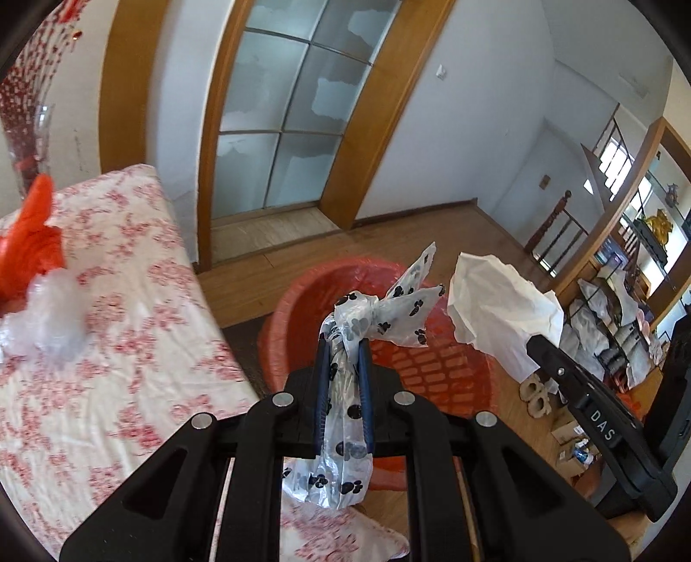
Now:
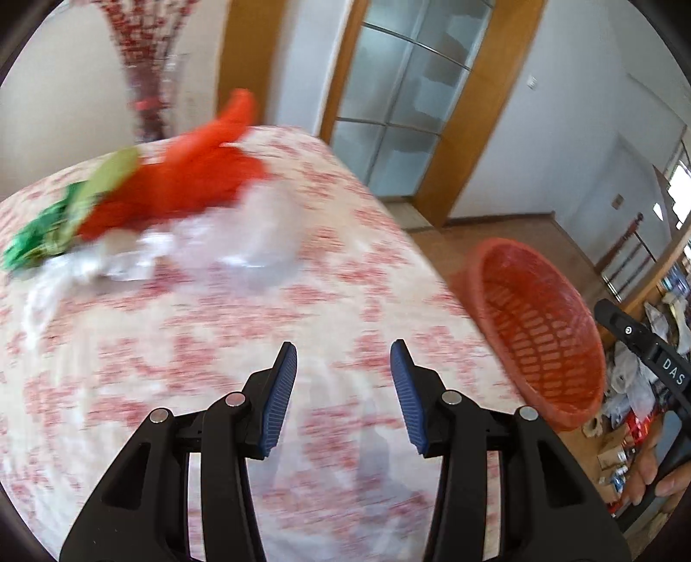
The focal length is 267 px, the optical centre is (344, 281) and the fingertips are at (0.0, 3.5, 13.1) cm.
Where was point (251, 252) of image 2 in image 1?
[42, 339]
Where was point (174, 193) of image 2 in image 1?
[8, 284]
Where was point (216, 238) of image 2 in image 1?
[17, 333]
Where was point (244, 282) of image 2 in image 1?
[53, 359]
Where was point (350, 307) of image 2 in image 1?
[119, 379]
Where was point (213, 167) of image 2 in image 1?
[26, 257]
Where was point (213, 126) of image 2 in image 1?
[22, 220]
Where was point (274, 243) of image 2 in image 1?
[58, 327]
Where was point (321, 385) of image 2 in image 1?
[96, 450]
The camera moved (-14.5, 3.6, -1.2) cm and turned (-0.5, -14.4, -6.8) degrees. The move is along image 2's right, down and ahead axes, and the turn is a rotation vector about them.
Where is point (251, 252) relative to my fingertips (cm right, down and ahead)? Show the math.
Same point in image 1: (42, 339)
Lens distortion: too large to triangulate
Depth ~ 16.2 cm
Right of the camera ~ -6.0 cm
Down from the camera ~ -1.8 cm
Offset = (right, down, depth) - fingertips = (-6.0, -1.8, 16.2) - (0.0, 3.5, 13.1) = (-6.0, -5.3, 3.1) cm
Between the fingers? no
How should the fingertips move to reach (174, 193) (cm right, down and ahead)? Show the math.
Same point in image 1: (8, 284)
Lens distortion: too large to triangulate
Depth ~ 16.9 cm
Right of the camera ~ -13.3 cm
Down from the camera ~ -6.8 cm
Offset = (right, down, depth) - fingertips = (-13.3, -6.8, 16.9) - (0.0, 3.5, 13.1) = (-13.3, -10.3, 3.8) cm
Between the fingers? no
